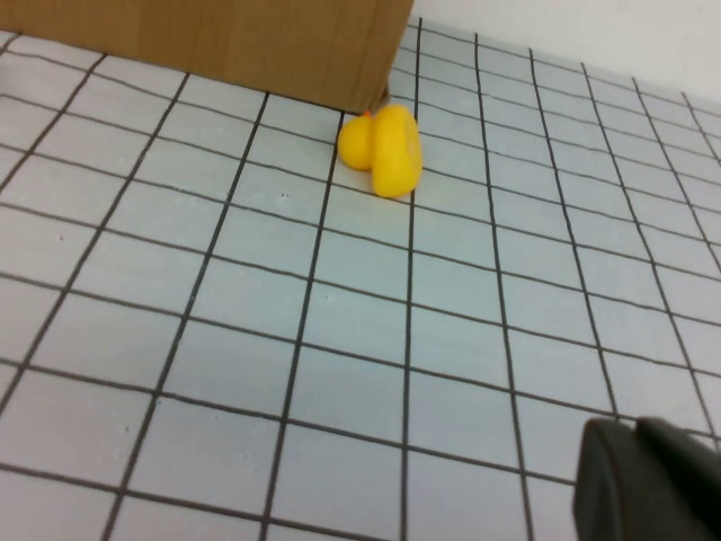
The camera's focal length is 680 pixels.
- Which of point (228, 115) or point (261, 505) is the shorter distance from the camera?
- Point (261, 505)
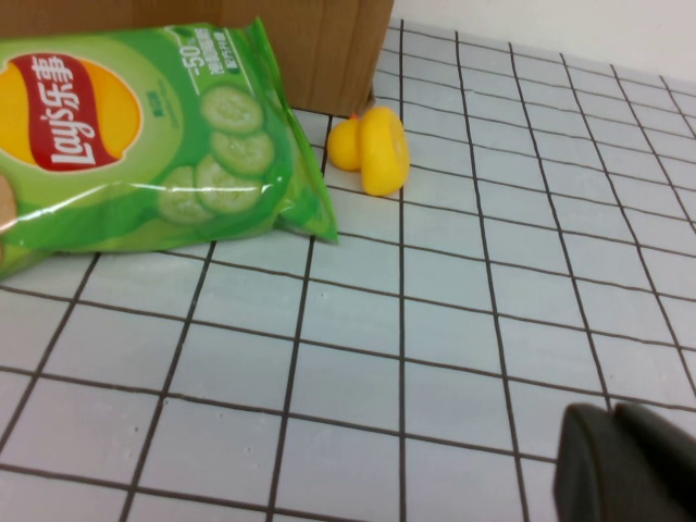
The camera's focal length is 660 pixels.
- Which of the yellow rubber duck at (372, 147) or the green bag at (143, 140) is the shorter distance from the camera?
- The green bag
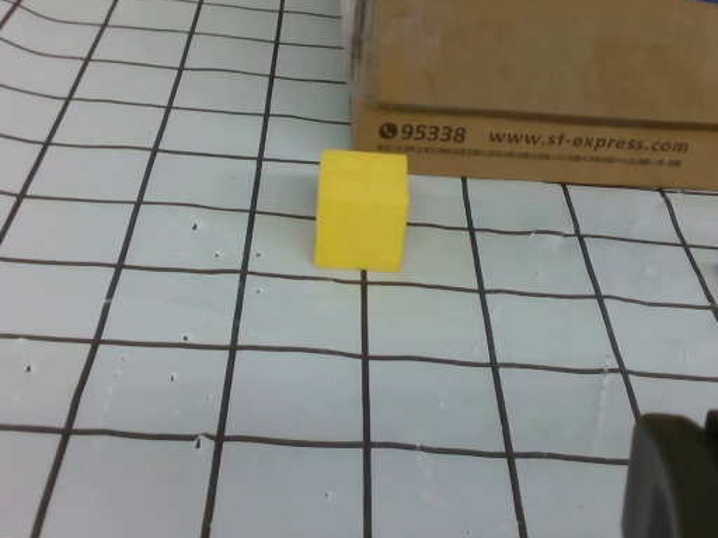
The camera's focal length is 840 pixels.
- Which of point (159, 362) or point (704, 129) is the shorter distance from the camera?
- Point (159, 362)
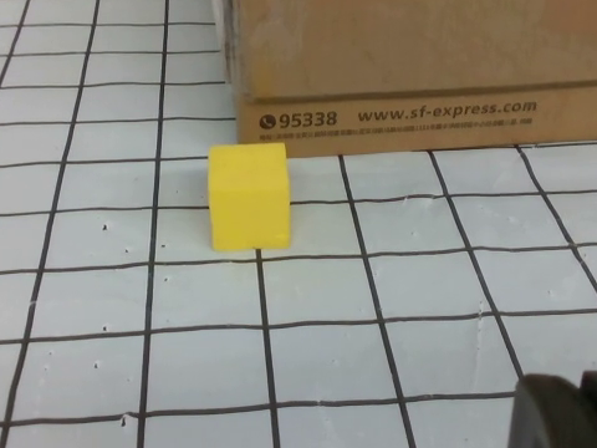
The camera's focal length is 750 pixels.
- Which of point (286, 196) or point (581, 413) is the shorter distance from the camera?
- Point (581, 413)
